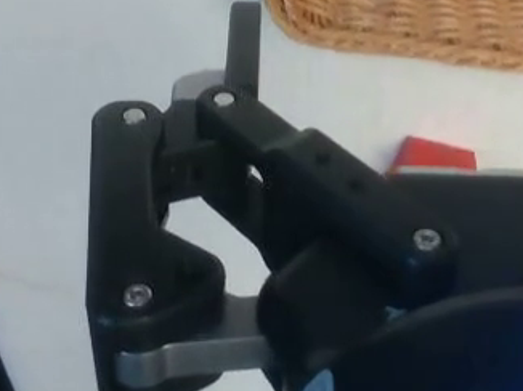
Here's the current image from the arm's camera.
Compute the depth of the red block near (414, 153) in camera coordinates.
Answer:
Looks like 24.6 in.
